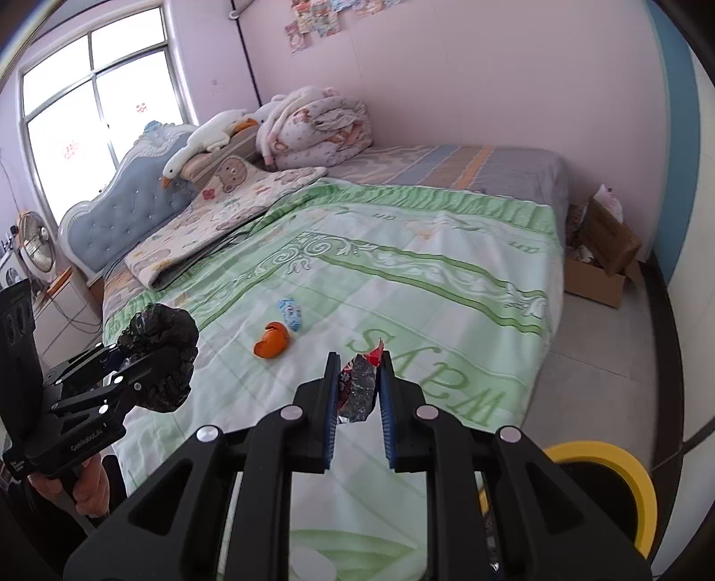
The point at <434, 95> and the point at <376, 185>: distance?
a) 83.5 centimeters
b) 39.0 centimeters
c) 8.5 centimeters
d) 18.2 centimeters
a)

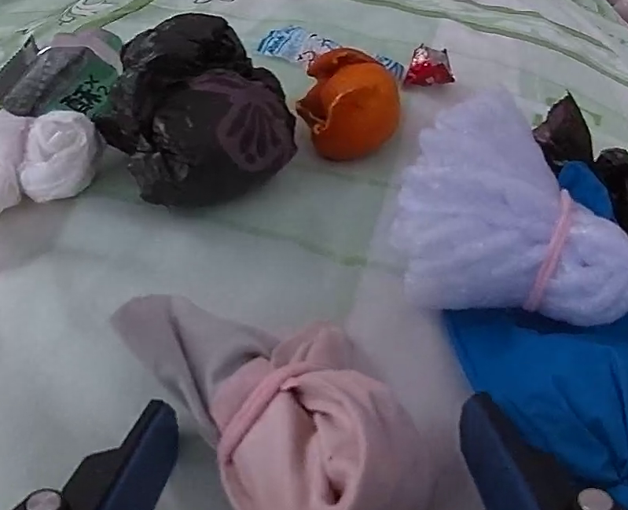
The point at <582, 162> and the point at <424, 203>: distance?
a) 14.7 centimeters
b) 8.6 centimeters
b)

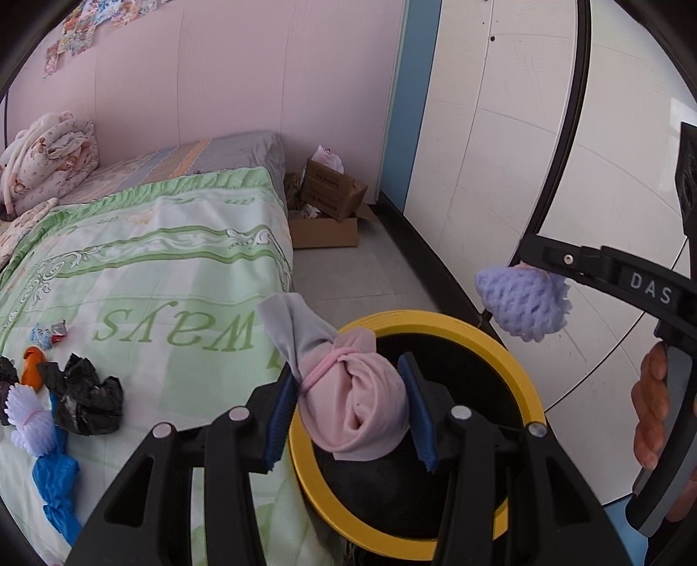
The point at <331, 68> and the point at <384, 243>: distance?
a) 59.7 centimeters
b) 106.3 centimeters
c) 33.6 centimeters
b)

